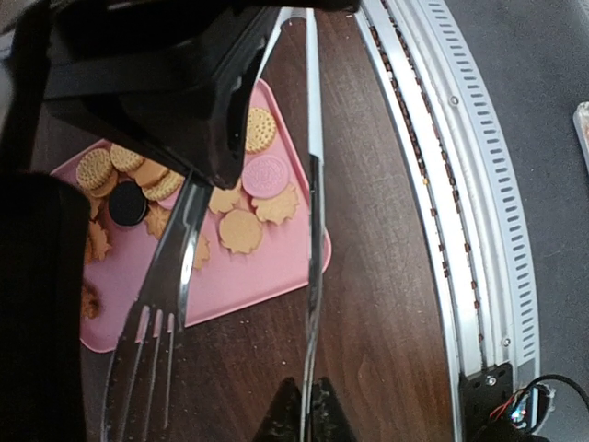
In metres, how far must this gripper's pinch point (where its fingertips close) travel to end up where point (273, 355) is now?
0.213

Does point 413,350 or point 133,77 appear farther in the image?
point 413,350

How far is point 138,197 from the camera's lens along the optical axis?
28.1 cm

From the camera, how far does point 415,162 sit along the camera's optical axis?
294mm

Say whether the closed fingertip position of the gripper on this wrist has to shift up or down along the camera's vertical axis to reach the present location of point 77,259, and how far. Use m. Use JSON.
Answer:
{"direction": "up", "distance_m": 0.049}

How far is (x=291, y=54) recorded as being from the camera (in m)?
0.297

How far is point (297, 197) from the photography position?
0.899 feet

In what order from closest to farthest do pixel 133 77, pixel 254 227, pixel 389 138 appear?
pixel 133 77 < pixel 254 227 < pixel 389 138

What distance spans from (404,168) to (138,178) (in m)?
0.263

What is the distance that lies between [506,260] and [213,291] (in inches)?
12.21

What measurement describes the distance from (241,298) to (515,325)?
1.004 ft

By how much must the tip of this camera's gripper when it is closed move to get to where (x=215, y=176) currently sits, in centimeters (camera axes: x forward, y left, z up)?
(0.9, 3.1, 7.1)

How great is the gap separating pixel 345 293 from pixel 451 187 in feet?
0.504

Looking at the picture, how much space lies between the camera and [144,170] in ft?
0.897

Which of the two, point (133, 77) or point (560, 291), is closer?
point (133, 77)

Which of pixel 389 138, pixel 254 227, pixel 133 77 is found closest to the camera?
pixel 133 77

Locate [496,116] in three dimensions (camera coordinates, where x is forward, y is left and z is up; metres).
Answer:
(0.290, -0.221, 0.130)

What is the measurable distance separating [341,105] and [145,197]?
0.715ft

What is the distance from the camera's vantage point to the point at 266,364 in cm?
29.1

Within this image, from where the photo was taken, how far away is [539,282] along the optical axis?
0.286 metres

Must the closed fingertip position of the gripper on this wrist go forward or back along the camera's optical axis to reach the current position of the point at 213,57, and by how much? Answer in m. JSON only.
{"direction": "back", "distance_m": 0.048}

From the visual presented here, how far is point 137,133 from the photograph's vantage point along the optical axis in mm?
74

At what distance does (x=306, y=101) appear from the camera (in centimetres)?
29.6

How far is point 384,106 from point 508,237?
195 mm

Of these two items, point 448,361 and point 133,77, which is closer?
point 133,77

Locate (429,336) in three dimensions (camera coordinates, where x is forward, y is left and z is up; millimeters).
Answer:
(290, -131, -109)

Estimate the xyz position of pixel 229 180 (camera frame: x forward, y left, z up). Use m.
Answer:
(0.115, 0.028, 0.019)
